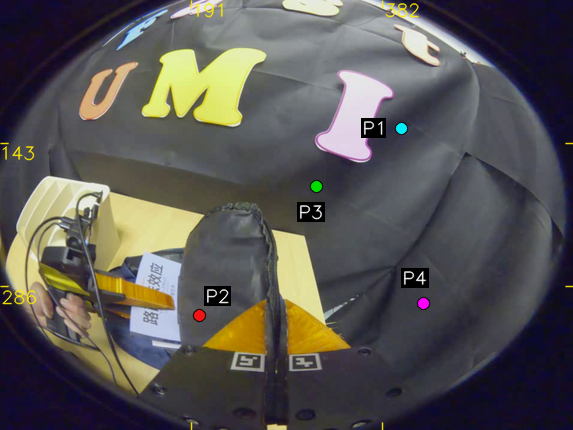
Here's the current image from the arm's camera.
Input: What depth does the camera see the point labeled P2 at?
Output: ~13.0 cm
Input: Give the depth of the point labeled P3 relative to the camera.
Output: ~60.8 cm
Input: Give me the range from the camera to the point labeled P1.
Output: ~47.4 cm
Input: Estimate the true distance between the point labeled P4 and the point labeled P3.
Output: ~63.4 cm
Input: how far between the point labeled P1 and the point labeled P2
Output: ~67.5 cm
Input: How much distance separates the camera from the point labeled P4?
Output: ~53.4 cm
